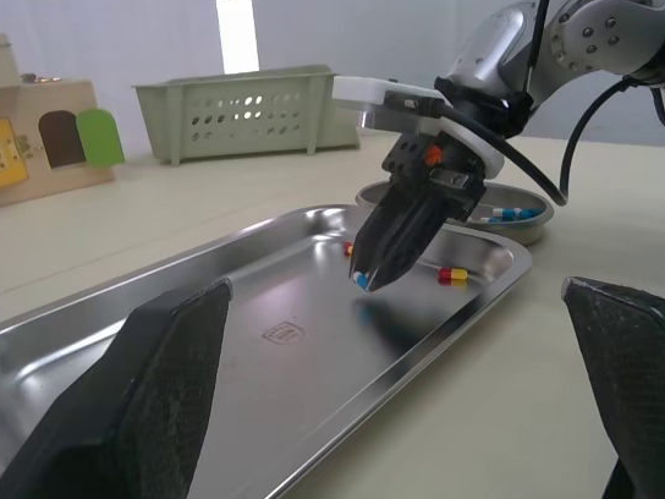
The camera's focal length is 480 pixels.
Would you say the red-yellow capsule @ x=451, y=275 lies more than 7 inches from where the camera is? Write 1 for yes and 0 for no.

1

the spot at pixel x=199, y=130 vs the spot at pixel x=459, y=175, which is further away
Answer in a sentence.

Seen from the camera, of the spot at pixel x=199, y=130 and the spot at pixel x=459, y=175 the further one is the spot at pixel x=199, y=130.

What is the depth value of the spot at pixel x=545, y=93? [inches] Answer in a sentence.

From the viewpoint of this photo, the spot at pixel x=545, y=93 is 11.7 inches away.

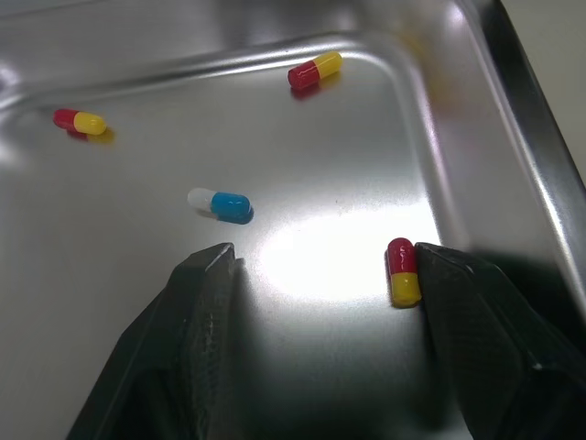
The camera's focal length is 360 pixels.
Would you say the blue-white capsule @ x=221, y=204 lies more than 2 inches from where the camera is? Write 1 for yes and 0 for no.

1

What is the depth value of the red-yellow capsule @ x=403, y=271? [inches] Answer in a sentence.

From the viewpoint of this photo, the red-yellow capsule @ x=403, y=271 is 3.9 inches away.

